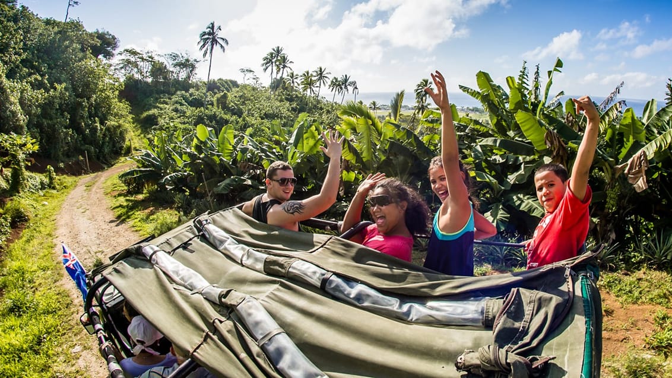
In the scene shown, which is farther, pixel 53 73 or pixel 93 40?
pixel 93 40

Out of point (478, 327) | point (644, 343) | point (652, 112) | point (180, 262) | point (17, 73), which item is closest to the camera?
point (478, 327)

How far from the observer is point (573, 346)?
1507mm

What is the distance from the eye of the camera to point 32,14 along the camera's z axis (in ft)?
90.4

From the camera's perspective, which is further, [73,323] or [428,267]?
[73,323]

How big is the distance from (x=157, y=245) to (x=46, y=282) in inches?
197

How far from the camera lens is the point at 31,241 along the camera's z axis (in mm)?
9086

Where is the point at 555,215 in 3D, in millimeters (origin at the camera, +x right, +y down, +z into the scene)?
(1354, 164, 2344)

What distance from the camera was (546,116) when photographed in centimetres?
616

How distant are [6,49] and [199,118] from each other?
14104 millimetres

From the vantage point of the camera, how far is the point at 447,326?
1.84 meters

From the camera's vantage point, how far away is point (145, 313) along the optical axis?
230cm

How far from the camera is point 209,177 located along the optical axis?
11070 millimetres

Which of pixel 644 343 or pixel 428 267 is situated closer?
pixel 428 267

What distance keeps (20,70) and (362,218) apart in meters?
26.0

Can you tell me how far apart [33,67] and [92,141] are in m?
5.73

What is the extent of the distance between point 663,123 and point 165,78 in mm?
51666

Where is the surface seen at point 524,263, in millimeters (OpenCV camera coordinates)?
(2924, 1161, 5906)

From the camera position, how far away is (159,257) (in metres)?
2.92

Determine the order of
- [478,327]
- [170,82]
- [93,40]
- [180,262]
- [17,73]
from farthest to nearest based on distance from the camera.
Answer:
1. [170,82]
2. [93,40]
3. [17,73]
4. [180,262]
5. [478,327]

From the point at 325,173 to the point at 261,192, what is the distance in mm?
1904

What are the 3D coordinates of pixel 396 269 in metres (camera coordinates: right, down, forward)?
(0.34, 0.45, 2.14)

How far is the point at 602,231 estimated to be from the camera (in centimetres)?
593
